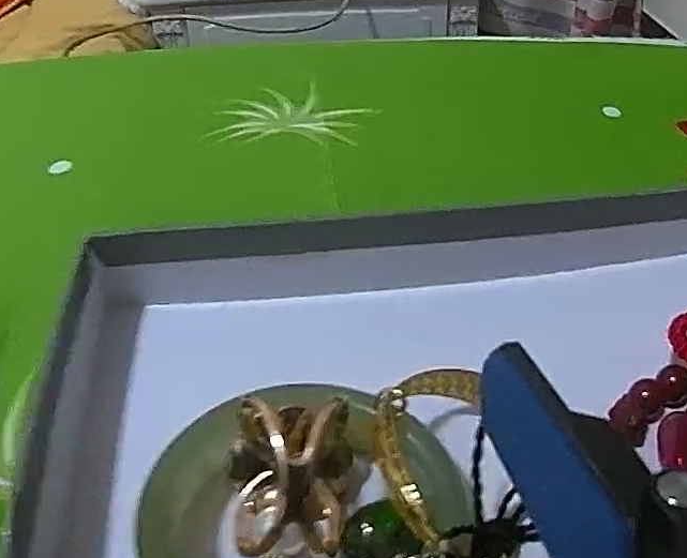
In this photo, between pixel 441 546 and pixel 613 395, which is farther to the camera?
pixel 613 395

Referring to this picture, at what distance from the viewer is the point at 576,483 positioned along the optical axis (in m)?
0.085

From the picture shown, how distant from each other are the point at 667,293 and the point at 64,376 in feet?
0.653

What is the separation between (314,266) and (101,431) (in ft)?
0.270

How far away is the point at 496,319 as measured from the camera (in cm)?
21.2

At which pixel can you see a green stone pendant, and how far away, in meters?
[378, 545], 0.142 meters

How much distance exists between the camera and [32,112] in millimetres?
307

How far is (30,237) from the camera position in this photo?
0.239 m

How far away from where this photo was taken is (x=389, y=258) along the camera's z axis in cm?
21.2

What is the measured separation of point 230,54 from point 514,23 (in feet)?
2.558

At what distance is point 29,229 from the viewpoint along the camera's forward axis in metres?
0.241

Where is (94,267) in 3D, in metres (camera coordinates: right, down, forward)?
(-0.076, -0.003, 0.195)

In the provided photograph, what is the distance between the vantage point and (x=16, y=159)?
27.6cm

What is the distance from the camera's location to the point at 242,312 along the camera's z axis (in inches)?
8.25

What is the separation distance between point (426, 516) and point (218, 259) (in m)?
0.104

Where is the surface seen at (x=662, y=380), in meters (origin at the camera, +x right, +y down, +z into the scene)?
(0.096, 0.033, 0.182)

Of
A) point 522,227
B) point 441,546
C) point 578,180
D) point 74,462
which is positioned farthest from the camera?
point 578,180

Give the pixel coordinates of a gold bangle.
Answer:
[411,438]

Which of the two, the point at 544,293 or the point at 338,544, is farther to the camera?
the point at 544,293
